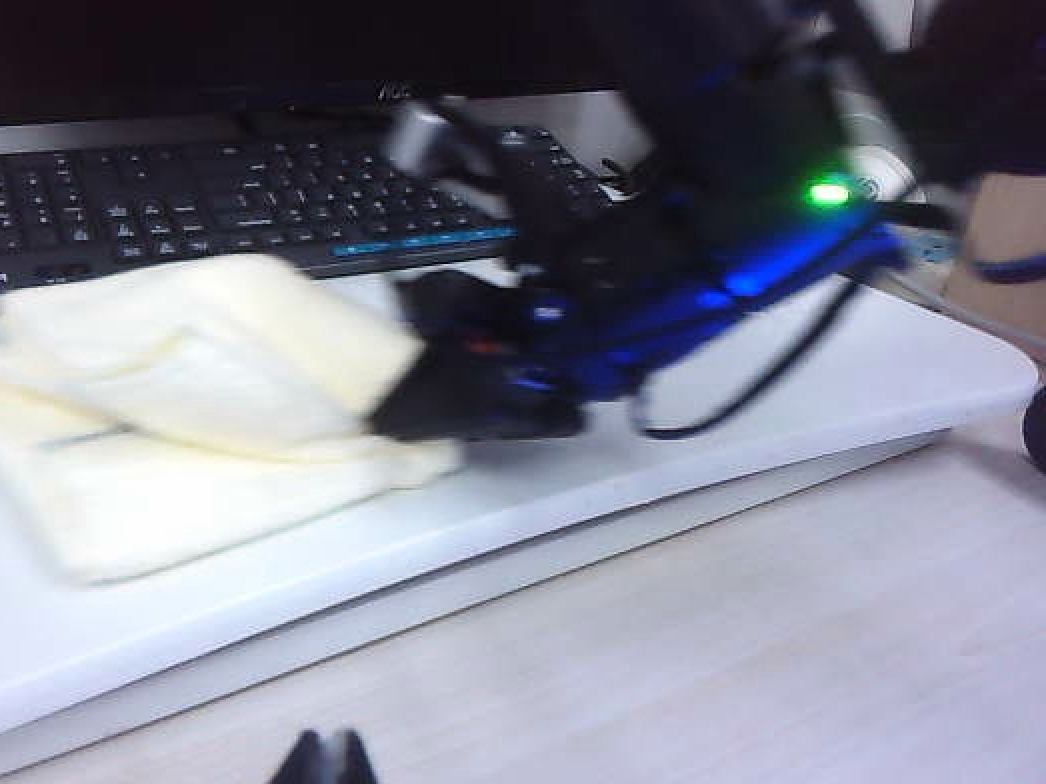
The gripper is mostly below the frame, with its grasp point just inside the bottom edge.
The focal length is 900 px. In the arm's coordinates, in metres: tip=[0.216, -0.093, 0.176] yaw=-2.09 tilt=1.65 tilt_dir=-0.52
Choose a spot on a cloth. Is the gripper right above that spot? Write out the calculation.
Cloth: pixel (177, 407)
Going straight down, the gripper lands: below the image
Offset right in the image ≈ -0.082 m
Offset up in the image ≈ 0.236 m
Image right, in the arm's axes = (cos(yaw), sin(yaw)) = (cos(-2.09), sin(-2.09)) = (-0.496, -0.868)
Image up, in the arm's axes = (-sin(yaw), cos(yaw)) = (0.868, -0.496)
Move = offset right × image right + offset up × image up = -0.082 × (-0.496, -0.868) + 0.236 × (0.868, -0.496) = (0.246, -0.046) m
Target = tip + move = (0.216, -0.093) + (0.246, -0.046) = (0.462, -0.139) m
Length of the move = √(0.246² + (-0.046)²) = 0.250 m
Lined up (within 0.02 m)? 0.250 ≥ 0.02, so no
